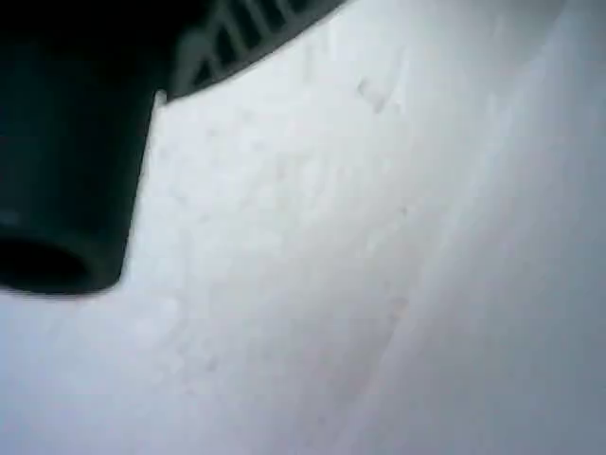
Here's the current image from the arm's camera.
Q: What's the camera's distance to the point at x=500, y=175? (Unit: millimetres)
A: About 150 mm.
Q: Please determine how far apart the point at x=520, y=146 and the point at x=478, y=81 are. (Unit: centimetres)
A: Just about 3 cm.
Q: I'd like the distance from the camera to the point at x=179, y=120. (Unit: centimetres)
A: It's 16 cm away.
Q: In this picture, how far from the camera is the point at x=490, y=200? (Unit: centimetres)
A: The depth is 15 cm.
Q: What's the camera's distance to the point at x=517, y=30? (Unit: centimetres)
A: Maybe 14 cm.
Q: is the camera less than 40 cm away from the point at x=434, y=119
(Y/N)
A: Y
